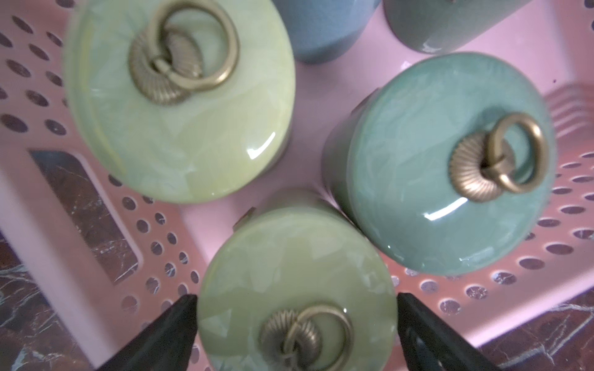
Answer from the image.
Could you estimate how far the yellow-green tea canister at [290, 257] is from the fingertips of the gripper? Looks like 3 centimeters.
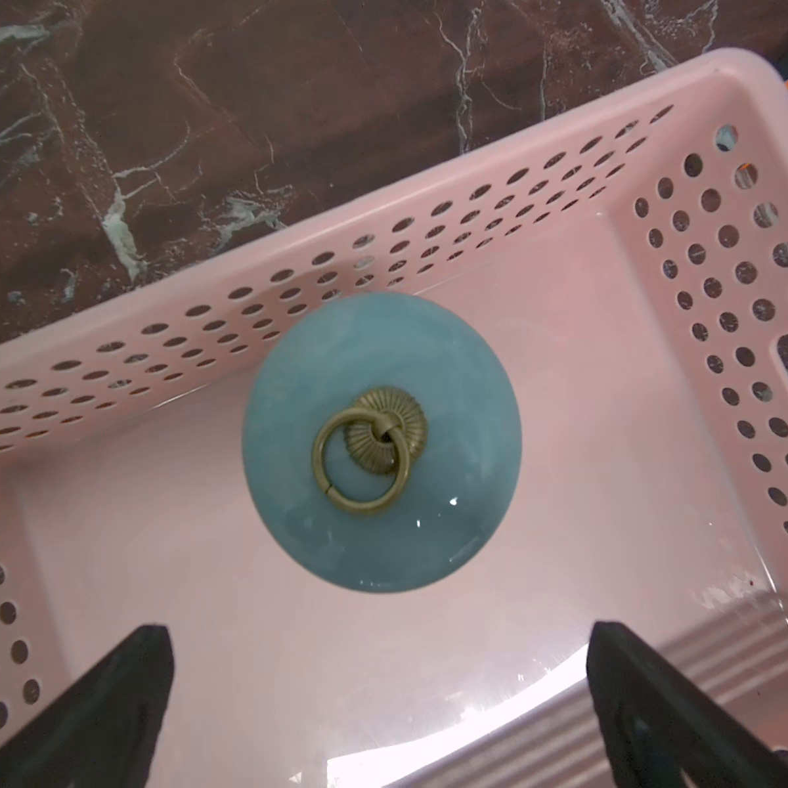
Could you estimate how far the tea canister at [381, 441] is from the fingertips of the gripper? Looks like 4 centimeters.
